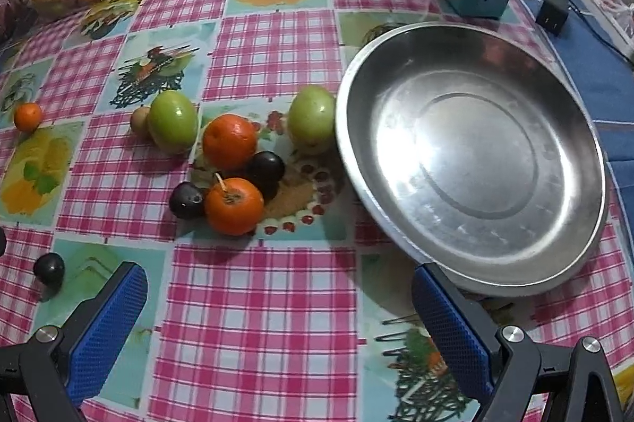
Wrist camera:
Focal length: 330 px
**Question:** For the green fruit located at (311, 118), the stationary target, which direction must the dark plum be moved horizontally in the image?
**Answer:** Right.

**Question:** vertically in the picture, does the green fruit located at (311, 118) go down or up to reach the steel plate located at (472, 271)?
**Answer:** Down.

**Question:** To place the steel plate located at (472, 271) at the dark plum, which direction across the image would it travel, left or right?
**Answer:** Left.

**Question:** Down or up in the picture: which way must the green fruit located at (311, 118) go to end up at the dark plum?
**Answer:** Down.

